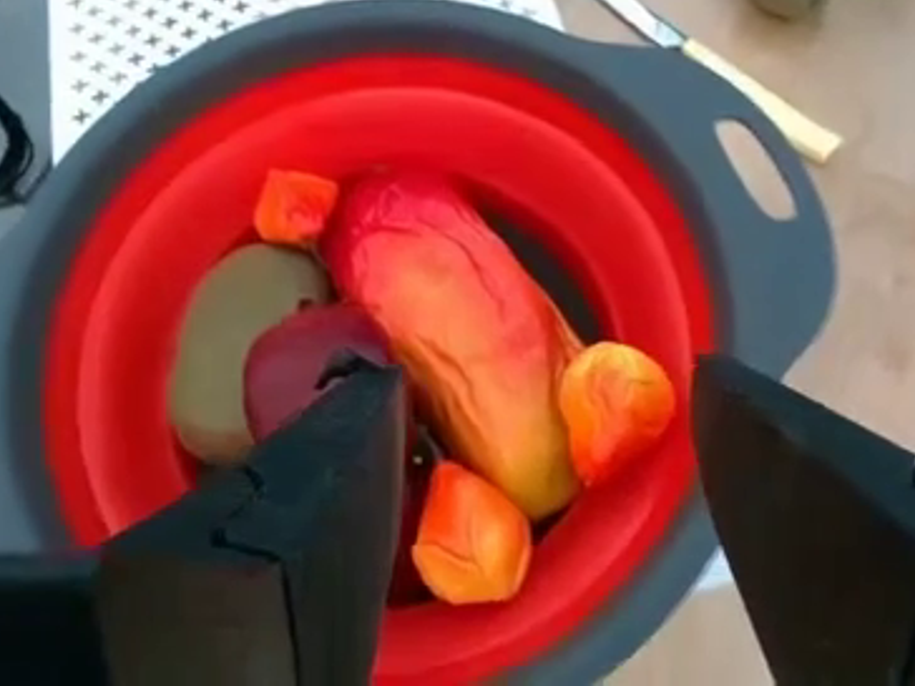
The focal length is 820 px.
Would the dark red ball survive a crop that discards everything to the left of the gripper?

no

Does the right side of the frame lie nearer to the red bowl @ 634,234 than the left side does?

yes

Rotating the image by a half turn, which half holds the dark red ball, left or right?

right

